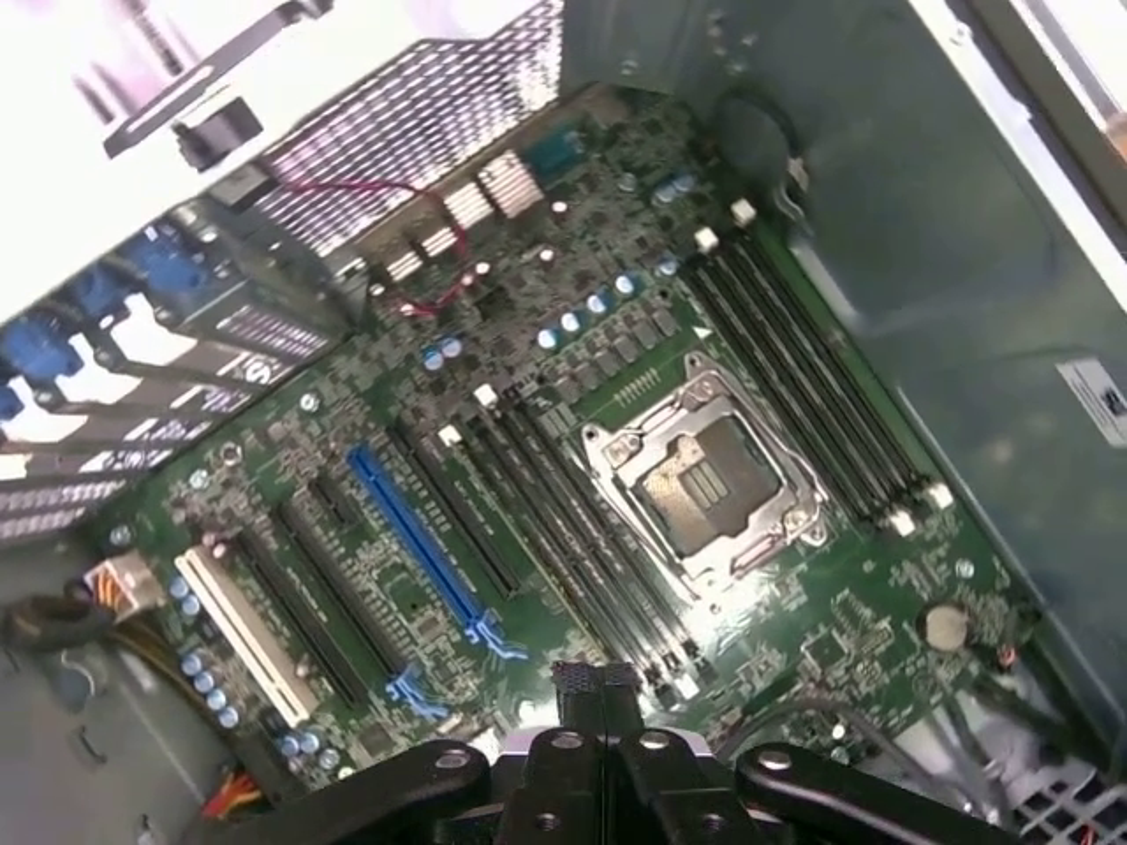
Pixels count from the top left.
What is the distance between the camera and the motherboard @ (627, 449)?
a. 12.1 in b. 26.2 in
a

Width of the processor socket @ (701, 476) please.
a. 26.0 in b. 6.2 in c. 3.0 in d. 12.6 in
c

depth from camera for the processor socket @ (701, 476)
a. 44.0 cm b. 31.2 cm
b

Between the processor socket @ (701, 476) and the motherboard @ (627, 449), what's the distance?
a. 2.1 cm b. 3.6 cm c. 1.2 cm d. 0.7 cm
b

